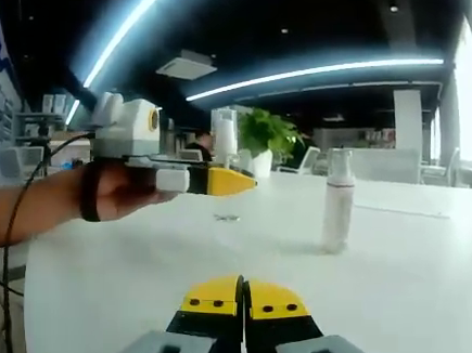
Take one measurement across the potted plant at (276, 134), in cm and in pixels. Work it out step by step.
Real size ≈ 23.1 cm
Edge pixels: (248, 149), (294, 126)
Size in pixels = √((294 − 248)² + (149 − 126)²) = 51 px
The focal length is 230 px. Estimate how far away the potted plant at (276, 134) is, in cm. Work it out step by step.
Depth = focal length × real size ÷ size in pixels = 230 × 23.1 ÷ 51 = 104.2 cm
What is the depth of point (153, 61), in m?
3.669
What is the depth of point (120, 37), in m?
2.602
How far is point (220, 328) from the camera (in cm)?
6.2
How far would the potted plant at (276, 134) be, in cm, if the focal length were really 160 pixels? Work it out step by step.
Depth = focal length × real size ÷ size in pixels = 160 × 23.1 ÷ 51 = 72.5 cm
